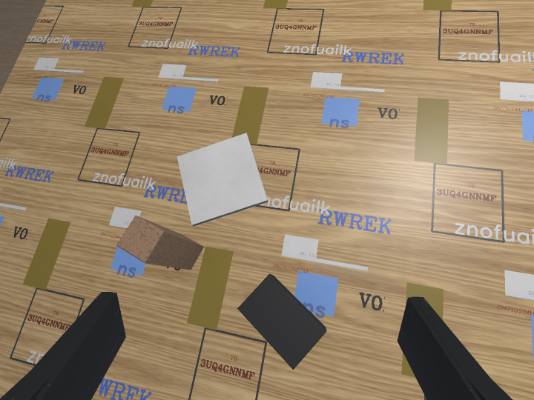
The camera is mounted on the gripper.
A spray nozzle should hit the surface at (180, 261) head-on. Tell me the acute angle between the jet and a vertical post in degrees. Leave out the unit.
90
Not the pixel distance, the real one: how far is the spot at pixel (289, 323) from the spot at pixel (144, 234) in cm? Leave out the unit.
14
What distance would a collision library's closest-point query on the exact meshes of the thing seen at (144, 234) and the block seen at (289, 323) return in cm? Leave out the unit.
7
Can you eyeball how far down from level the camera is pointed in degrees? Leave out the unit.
71
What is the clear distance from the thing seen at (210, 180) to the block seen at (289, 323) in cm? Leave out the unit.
8
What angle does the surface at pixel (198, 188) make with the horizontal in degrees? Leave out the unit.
0
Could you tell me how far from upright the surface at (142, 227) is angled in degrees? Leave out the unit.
90
